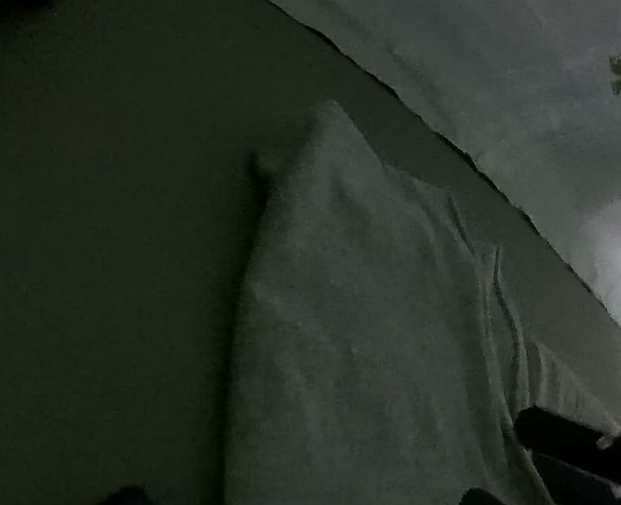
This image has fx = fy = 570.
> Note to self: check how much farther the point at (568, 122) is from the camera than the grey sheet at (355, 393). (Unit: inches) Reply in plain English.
Estimated 7.4 inches.
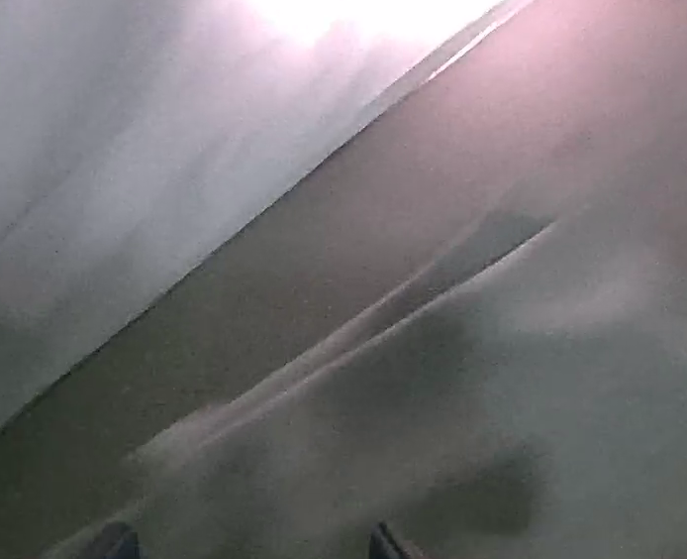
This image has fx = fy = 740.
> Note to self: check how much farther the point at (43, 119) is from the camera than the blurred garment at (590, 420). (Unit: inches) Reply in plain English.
Estimated 7.0 inches.
